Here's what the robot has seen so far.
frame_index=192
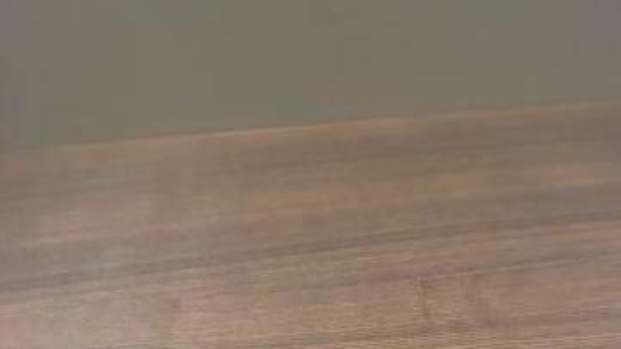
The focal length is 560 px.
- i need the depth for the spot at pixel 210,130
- 63 cm.
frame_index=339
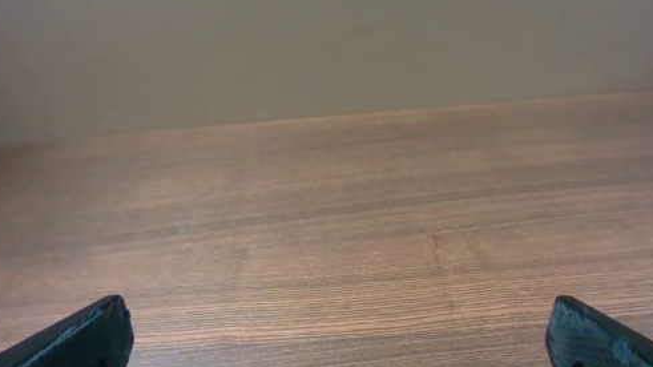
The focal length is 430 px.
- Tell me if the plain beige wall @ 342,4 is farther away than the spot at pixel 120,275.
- Yep.
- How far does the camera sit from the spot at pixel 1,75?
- 59 cm.
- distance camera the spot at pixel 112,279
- 37 cm.
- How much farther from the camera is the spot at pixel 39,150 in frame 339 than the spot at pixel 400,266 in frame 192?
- 23 cm.
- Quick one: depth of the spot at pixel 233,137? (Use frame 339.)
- 59 cm.
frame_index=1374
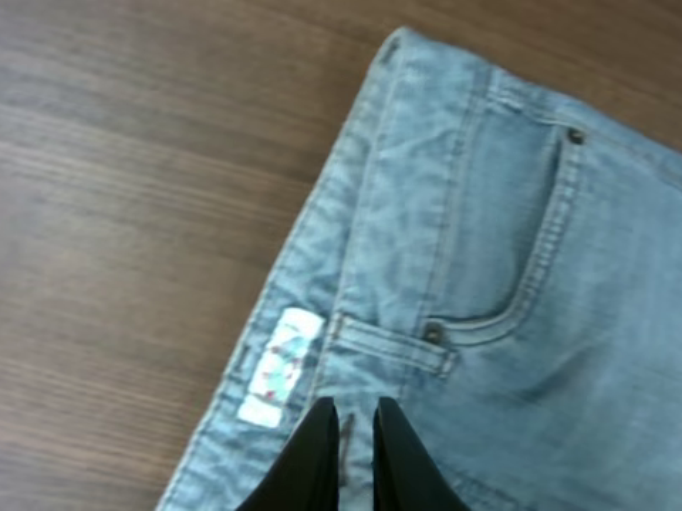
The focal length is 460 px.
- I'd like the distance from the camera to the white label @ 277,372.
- 19 cm.
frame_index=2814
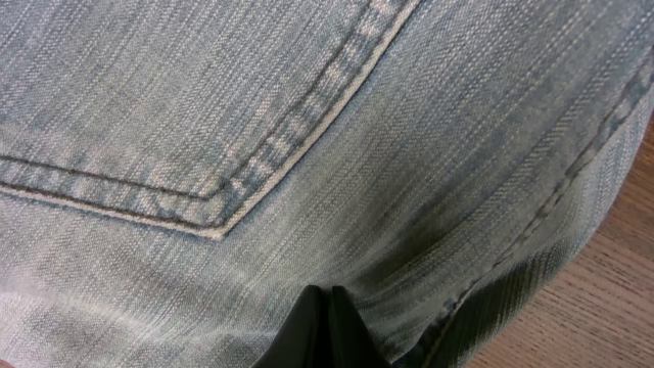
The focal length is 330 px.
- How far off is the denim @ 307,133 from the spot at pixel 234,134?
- 2 cm.
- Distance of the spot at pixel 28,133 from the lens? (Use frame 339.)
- 64 cm.
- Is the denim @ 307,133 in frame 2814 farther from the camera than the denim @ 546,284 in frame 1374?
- Nope.
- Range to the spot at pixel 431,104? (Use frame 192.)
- 62 cm.
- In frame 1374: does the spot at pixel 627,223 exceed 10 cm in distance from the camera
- Yep.
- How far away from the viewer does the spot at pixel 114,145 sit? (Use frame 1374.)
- 19 cm.
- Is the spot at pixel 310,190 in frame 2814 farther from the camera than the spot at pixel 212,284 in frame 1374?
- Nope.
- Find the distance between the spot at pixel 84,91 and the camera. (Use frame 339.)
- 60 cm.
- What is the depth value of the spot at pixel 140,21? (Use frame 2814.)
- 8 cm.
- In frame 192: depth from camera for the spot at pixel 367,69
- 60 cm.
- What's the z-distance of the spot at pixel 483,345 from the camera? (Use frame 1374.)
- 21 cm.
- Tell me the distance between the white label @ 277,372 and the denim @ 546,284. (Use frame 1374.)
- 13 cm.
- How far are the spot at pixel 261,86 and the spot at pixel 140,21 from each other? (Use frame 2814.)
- 3 cm.
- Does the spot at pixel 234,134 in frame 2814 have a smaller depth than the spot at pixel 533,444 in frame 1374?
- Yep.
